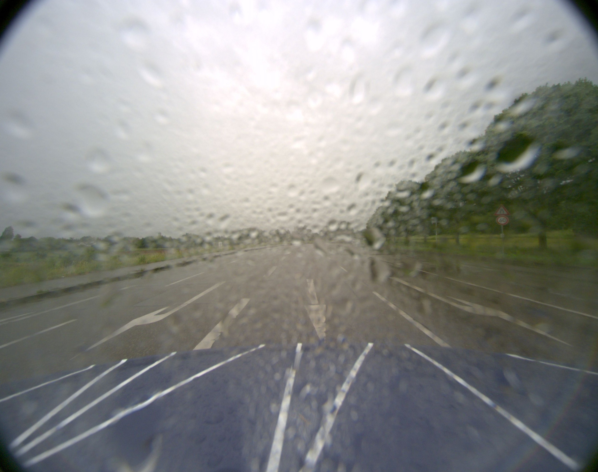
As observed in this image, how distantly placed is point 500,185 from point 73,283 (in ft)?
82.3

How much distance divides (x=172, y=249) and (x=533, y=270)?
25068 millimetres

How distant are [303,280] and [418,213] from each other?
1204 inches

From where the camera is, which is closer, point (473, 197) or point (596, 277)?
point (596, 277)

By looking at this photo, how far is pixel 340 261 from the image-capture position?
46.6 ft

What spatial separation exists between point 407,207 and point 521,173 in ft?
55.2

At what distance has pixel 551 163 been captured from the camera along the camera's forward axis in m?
12.5

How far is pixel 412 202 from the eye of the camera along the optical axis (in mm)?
31984

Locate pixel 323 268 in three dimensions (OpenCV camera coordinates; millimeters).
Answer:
(1256, 1582, 11151)

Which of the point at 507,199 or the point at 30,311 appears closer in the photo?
the point at 30,311

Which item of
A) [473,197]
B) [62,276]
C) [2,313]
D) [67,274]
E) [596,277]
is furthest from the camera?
[473,197]

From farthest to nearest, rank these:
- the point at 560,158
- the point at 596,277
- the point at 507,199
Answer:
1. the point at 507,199
2. the point at 560,158
3. the point at 596,277

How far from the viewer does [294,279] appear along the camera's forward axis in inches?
328

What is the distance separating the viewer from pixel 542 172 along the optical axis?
42.2 ft

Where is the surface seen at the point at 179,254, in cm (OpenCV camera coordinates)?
(-1182, 156, 2048)

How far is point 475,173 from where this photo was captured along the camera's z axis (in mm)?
16651

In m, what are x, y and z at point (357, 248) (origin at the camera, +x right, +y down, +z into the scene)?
(8.25, 1.45, 30.04)

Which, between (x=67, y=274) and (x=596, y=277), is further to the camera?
(x=67, y=274)

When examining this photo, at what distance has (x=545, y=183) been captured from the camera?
1538cm

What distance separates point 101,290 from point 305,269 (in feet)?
27.1

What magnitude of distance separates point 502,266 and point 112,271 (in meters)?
22.4

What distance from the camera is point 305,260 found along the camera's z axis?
14796mm

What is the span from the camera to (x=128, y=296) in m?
6.74
